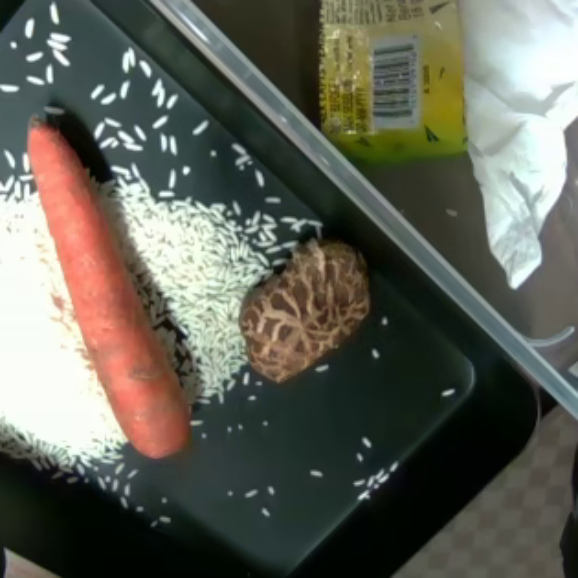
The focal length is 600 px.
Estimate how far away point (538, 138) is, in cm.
23.0
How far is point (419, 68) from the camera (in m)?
0.209
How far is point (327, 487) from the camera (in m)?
0.297
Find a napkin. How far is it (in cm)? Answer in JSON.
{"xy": [529, 92], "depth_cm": 22.6}
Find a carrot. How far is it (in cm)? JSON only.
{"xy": [107, 294], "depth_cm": 22.2}
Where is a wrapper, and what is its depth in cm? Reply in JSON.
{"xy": [391, 74], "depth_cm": 21.0}
